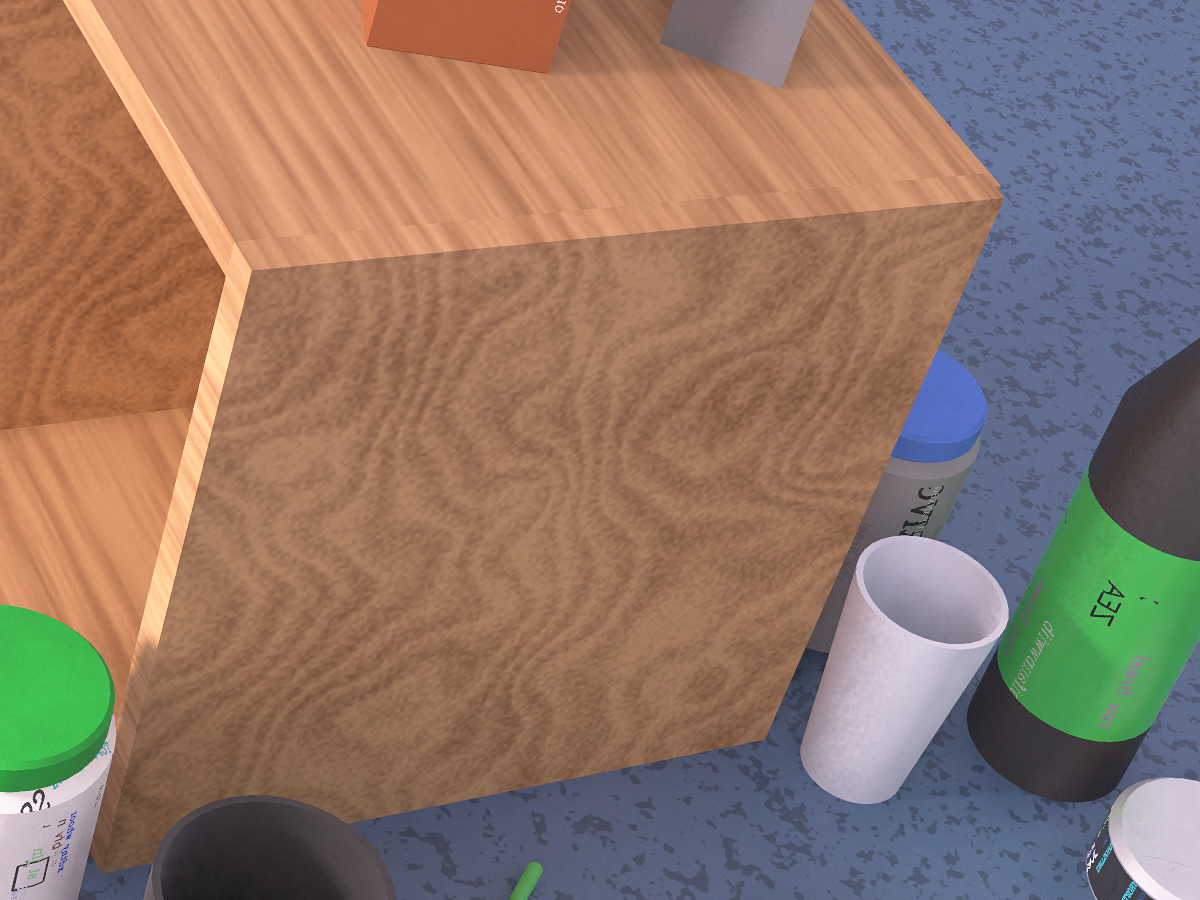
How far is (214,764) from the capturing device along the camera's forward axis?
1144mm

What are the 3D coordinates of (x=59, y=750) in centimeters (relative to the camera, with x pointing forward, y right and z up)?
(101.0, -18.1, -10.1)

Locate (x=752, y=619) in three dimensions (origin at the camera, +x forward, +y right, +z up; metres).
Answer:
(1.245, 0.063, -0.070)

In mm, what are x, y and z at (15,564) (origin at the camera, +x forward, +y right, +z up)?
(1250, -243, -48)

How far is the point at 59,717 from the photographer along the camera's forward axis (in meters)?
1.02

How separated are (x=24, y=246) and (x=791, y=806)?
0.40 meters

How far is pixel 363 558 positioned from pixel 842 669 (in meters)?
0.26

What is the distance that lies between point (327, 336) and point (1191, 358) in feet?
1.29

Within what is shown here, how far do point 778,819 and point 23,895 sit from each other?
0.36 m

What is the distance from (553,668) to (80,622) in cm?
19.8

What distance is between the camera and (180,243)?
1282 millimetres

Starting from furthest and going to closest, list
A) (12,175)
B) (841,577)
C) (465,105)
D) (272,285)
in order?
(841,577), (12,175), (465,105), (272,285)

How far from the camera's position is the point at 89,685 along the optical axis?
103.6 cm

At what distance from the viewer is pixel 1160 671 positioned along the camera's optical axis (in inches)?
50.76

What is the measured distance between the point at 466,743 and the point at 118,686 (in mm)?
142

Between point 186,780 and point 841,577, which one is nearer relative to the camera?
point 186,780

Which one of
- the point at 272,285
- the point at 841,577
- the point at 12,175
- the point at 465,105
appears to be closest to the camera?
the point at 272,285

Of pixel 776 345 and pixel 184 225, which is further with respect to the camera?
pixel 184 225

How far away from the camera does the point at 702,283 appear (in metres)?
1.08

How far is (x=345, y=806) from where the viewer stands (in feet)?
3.95

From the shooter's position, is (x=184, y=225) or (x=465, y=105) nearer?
(x=465, y=105)

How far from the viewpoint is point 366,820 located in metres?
1.22

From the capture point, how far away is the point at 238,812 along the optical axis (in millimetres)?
1054
